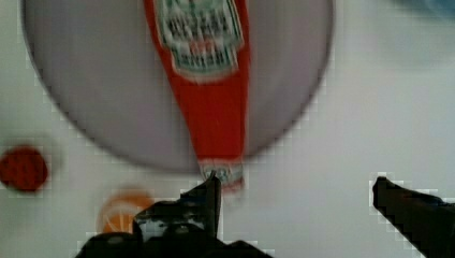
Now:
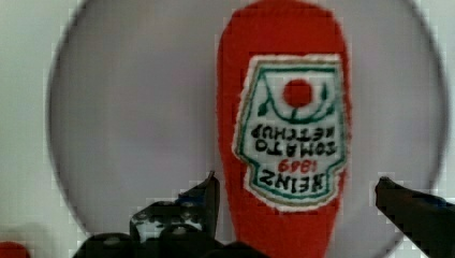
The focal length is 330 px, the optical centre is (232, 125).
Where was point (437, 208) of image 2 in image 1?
on the gripper
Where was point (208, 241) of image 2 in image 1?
on the gripper
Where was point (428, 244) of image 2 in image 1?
on the gripper
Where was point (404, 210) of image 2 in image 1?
on the gripper
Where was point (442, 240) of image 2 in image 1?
on the gripper
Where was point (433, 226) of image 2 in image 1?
on the gripper
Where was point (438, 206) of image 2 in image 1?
on the gripper
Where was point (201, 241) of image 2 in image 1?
on the gripper
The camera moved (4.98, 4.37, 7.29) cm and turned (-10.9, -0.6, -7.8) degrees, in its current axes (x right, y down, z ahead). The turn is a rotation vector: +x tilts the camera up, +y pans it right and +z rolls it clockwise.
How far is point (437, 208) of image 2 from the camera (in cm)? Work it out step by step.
Match in image 1: it moves with the camera, so can't triangulate
Depth ≈ 12.5 cm
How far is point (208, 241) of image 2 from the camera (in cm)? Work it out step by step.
Match in image 1: it moves with the camera, so can't triangulate
Depth ≈ 9.7 cm
